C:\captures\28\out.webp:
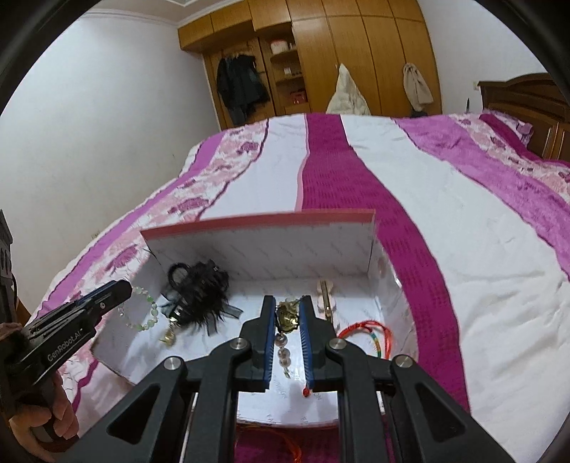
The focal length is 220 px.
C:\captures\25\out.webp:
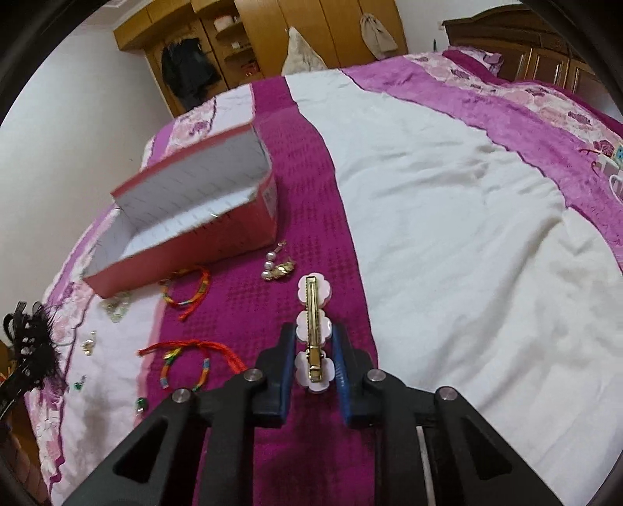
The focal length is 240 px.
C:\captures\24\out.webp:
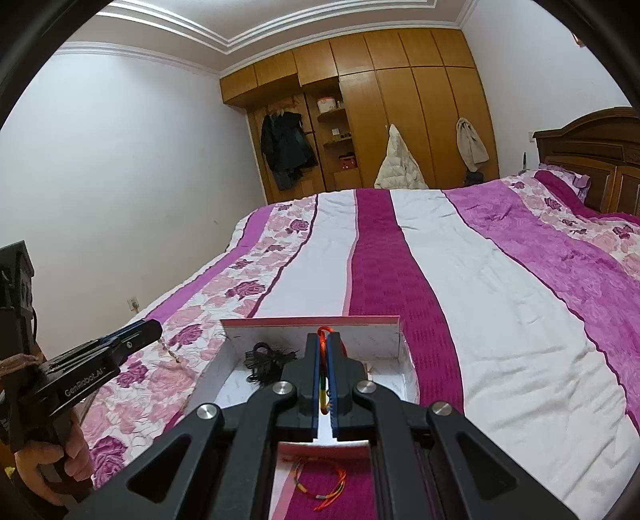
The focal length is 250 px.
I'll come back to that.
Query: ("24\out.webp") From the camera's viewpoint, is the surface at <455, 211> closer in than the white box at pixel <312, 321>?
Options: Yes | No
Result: No
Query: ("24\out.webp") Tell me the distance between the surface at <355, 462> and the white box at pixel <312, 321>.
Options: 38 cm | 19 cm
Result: 19 cm
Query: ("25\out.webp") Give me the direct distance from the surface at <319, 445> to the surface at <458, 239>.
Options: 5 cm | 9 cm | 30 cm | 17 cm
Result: 17 cm
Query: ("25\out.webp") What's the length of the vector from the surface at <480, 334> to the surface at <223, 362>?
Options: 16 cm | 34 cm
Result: 16 cm
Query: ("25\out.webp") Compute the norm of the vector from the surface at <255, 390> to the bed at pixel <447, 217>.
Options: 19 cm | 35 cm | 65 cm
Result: 19 cm
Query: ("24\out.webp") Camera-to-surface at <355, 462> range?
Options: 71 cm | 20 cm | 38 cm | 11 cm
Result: 20 cm
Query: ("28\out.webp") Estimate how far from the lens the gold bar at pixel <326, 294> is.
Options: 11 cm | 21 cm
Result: 21 cm
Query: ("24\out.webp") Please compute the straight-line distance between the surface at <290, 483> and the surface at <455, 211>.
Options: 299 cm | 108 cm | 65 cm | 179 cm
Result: 108 cm
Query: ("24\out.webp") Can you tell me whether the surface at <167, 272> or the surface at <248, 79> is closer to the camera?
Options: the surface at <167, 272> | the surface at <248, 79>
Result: the surface at <167, 272>
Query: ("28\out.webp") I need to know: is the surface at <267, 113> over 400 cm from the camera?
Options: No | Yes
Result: No
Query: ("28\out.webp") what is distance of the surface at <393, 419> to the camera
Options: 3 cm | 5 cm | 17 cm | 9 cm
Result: 5 cm
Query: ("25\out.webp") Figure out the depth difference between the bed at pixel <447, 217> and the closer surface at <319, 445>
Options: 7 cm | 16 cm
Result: 7 cm
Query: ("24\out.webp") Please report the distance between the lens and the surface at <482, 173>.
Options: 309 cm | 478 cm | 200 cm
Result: 200 cm
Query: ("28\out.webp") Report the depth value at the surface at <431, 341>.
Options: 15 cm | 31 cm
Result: 15 cm
